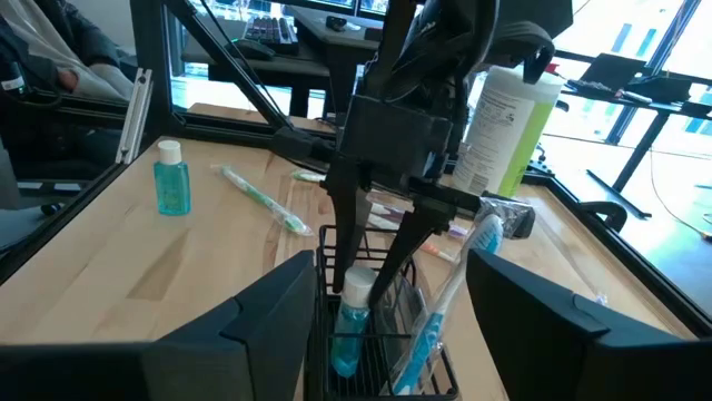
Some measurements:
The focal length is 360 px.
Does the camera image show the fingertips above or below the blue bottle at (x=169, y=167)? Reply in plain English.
The fingertips appear below the blue bottle at (x=169, y=167) in the camera image.
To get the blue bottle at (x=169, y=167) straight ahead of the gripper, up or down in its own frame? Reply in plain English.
Shift down.
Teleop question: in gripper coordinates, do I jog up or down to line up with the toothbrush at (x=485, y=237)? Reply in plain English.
Move the gripper down.
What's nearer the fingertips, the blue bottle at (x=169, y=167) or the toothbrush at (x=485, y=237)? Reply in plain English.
The toothbrush, it's closer.
